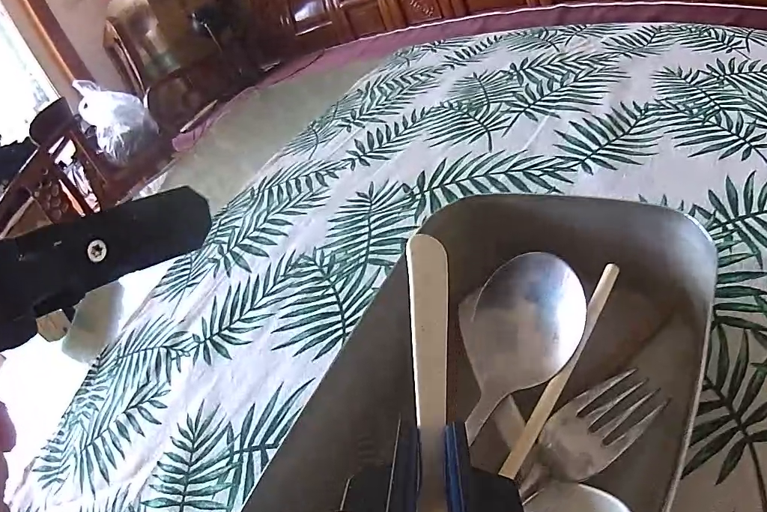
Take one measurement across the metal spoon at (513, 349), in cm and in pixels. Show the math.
True size ≈ 3.7 cm
Edges: (474, 310), (545, 381)
Size in the image = √((545 - 474)² + (381 - 310)²) = 100 px
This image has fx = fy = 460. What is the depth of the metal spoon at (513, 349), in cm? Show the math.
Distance from the camera = focal length × true size / size in the image = 460 × 3.7 / 100 = 17.0 cm
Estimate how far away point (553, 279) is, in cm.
16.0
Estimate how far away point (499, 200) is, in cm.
19.5
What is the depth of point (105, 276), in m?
0.091
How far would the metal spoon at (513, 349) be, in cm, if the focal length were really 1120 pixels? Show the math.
Distance from the camera = focal length × true size / size in the image = 1120 × 3.7 / 100 = 41.4 cm
